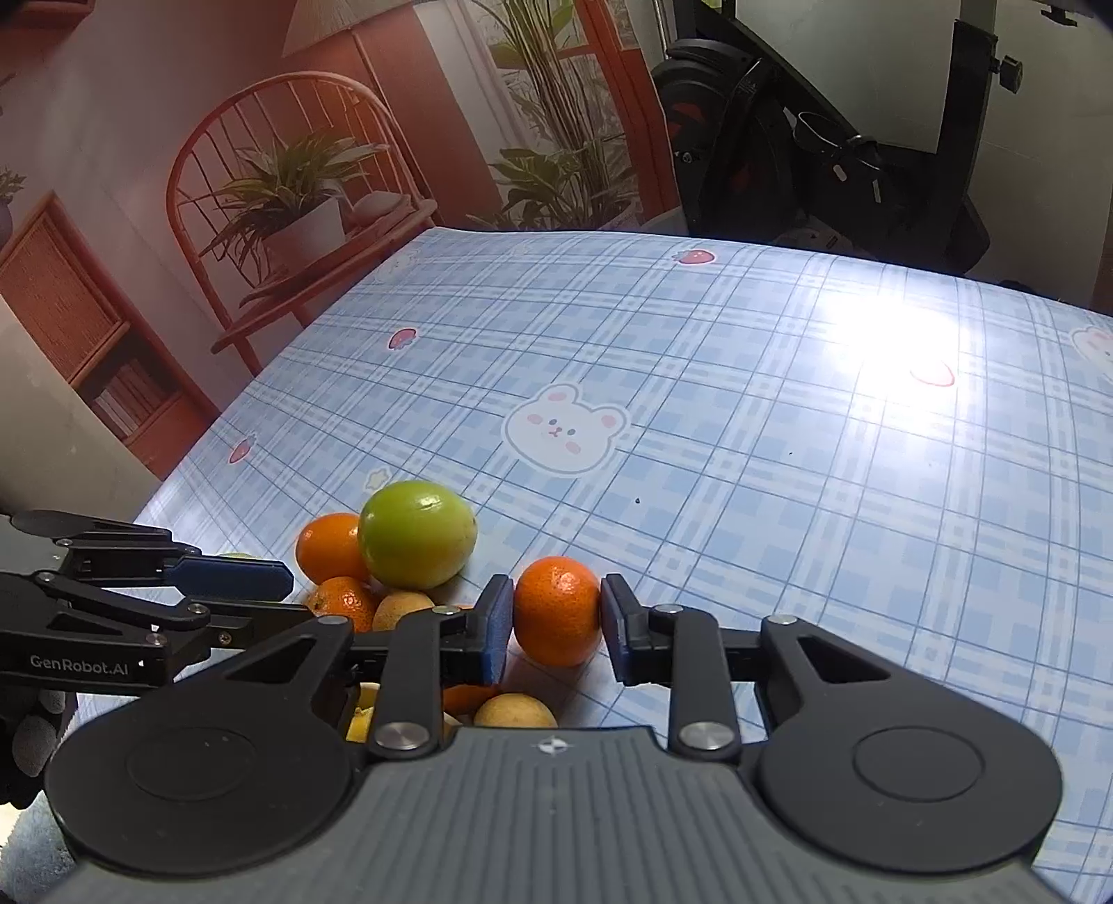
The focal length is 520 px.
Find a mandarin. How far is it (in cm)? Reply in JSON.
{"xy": [556, 610], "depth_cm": 13.6}
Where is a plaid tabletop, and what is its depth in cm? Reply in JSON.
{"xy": [799, 445], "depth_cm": 20.7}
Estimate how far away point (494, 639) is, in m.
0.101
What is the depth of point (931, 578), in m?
0.147
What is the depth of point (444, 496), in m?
0.208
